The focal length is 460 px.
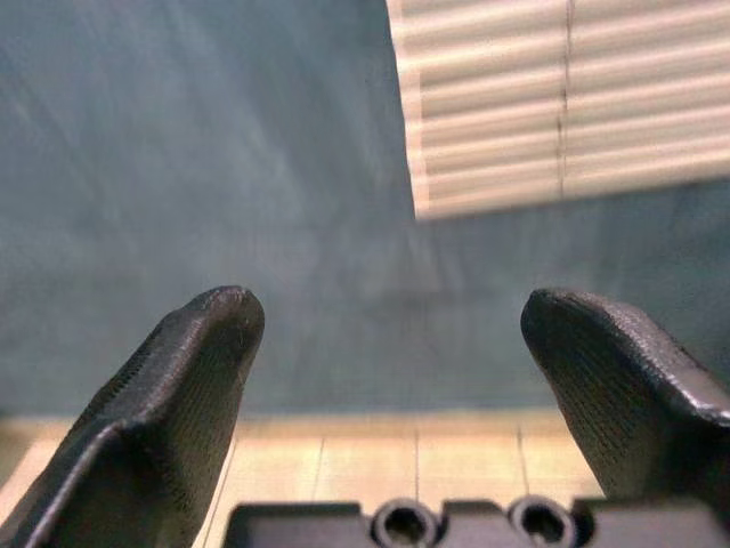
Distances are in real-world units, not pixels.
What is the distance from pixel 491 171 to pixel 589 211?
0.432 feet

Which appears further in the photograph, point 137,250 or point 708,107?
point 137,250

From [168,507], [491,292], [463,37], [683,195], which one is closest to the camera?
[168,507]

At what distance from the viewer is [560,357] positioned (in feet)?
0.298

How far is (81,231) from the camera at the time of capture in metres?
0.594

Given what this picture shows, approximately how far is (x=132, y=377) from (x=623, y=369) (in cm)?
7.2

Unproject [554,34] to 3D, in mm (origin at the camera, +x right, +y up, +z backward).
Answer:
(143, 175, -342)

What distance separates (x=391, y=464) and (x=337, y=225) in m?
0.539

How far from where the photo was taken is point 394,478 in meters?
0.847

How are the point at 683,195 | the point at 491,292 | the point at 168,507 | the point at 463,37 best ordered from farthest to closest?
the point at 491,292, the point at 683,195, the point at 463,37, the point at 168,507

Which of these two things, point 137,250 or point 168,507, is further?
point 137,250

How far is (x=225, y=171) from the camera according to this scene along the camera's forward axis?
502 millimetres

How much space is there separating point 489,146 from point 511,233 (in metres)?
0.129

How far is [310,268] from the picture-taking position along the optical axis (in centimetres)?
58.0

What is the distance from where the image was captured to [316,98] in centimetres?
43.3

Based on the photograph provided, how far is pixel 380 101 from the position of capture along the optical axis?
0.425m

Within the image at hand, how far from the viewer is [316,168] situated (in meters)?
0.483

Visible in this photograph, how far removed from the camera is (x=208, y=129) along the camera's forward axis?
47.2 cm

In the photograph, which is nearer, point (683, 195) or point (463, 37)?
point (463, 37)

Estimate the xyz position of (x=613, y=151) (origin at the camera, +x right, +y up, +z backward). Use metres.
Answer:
(0.214, 0.101, -0.393)

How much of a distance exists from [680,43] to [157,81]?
444 millimetres

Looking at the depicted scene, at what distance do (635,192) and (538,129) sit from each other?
0.141 m

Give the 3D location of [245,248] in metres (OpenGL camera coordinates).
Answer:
(-0.146, 0.026, -0.573)
